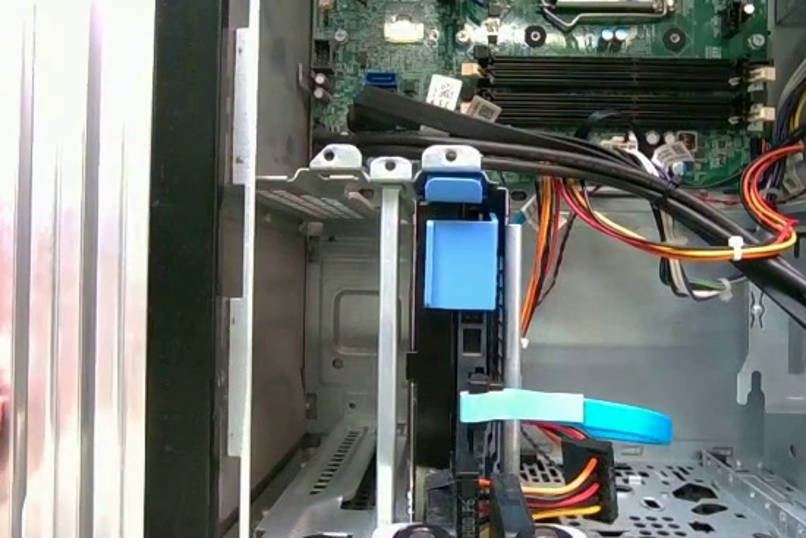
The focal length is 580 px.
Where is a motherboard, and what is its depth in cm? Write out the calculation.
Location: (605, 21)
Opposite edges: (314, 47), (768, 47)
Span in pixels = 768 − 314 = 454 px
Actual span ≈ 24.4 cm
Depth = focal length × actual span ÷ span in pixels = 580 × 24.4 ÷ 454 = 31.2 cm
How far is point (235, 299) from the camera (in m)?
0.16
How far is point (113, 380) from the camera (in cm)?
32.8
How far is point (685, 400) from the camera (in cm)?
32.1
